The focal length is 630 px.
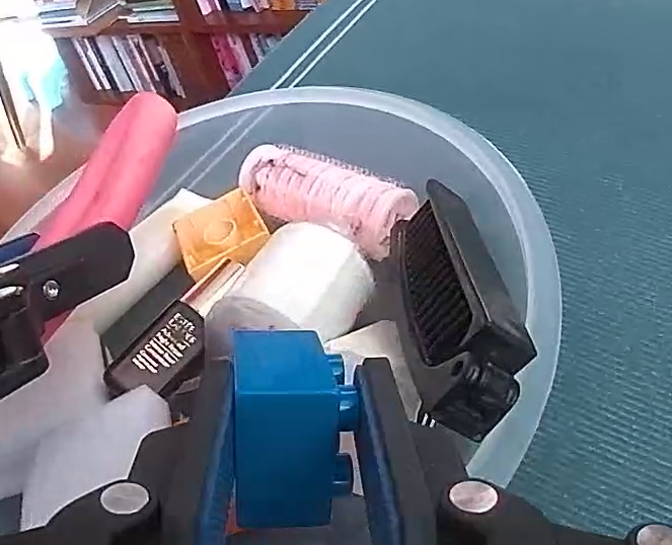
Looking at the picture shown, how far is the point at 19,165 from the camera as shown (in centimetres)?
198.4

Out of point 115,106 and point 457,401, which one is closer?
point 457,401

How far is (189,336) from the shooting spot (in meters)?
0.189

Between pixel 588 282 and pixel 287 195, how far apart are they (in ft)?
0.360

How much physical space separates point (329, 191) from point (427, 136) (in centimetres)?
4.0

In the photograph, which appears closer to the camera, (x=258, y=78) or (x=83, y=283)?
(x=83, y=283)

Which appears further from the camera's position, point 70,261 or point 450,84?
point 450,84

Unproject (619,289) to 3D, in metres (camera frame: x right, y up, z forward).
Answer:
(0.092, -0.007, 0.187)

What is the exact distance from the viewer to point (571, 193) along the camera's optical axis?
0.220 metres

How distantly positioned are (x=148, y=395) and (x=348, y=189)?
96mm

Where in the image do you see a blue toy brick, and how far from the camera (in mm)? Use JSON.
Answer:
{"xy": [285, 436], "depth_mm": 111}

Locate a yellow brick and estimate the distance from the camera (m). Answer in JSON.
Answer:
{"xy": [219, 233], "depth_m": 0.223}

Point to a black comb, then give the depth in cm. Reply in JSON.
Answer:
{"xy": [452, 293], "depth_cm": 15.2}

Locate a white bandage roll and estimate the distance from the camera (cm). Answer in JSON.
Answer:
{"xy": [309, 274], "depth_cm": 17.8}

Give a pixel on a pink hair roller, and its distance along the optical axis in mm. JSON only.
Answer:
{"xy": [331, 197], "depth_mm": 214}

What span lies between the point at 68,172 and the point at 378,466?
197.1cm

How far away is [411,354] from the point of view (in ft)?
0.503

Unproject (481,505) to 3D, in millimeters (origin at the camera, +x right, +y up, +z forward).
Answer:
(20, -32, 79)

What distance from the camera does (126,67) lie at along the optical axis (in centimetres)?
195.0

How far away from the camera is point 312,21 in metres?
0.371

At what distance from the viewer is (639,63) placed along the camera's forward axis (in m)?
0.257

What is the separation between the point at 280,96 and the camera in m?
0.256
